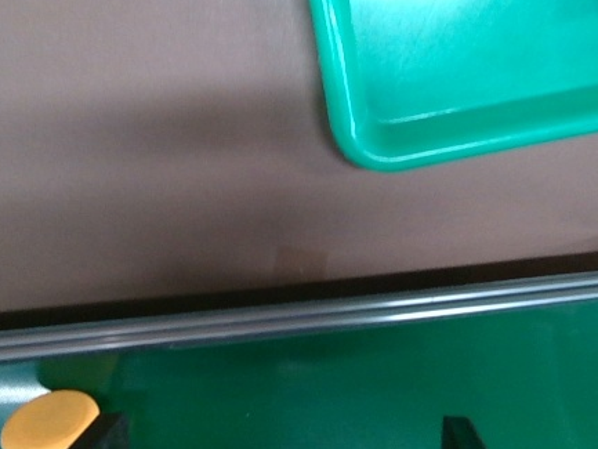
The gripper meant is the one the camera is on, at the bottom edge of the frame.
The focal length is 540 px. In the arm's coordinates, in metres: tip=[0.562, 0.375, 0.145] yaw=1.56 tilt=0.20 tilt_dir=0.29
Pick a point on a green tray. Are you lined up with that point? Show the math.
Green tray: at (474, 33)
Going straight down, the gripper lands at: (287, 259)
Gap right in the image ≈ 0.100 m
Gap up in the image ≈ 0.121 m
Image right, in the arm's axes = (cos(yaw), sin(yaw)) = (cos(1.56), sin(1.56)) = (0.011, 1.000)
Image up, in the arm's axes = (-sin(yaw), cos(yaw)) = (-1.000, 0.011)
Move = gap right × image right + gap up × image up = 0.100 × (0.011, 1.000) + 0.121 × (-1.000, 0.011) = (-0.120, 0.101) m
New position = tip + move = (0.562, 0.375) + (-0.120, 0.101) = (0.442, 0.476) m
Length of the move = √((-0.120)² + 0.101²) = 0.157 m
Lined up (within 0.02 m)? 0.157 ≥ 0.02, so no
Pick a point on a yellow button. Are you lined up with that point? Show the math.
Yellow button: at (43, 427)
Going straight down, the gripper lands at: (287, 259)
Gap right in the image ≈ -0.107 m
Gap up in the image ≈ -0.040 m
Image right, in the arm's axes = (cos(yaw), sin(yaw)) = (cos(1.56), sin(1.56)) = (0.011, 1.000)
Image up, in the arm's axes = (-sin(yaw), cos(yaw)) = (-1.000, 0.011)
Move = gap right × image right + gap up × image up = -0.107 × (0.011, 1.000) + (-0.040) × (-1.000, 0.011) = (0.039, -0.107) m
New position = tip + move = (0.562, 0.375) + (0.039, -0.107) = (0.601, 0.268) m
Length of the move = √(0.039² + (-0.107)²) = 0.114 m
Lined up (within 0.02 m)? 0.114 ≥ 0.02, so no
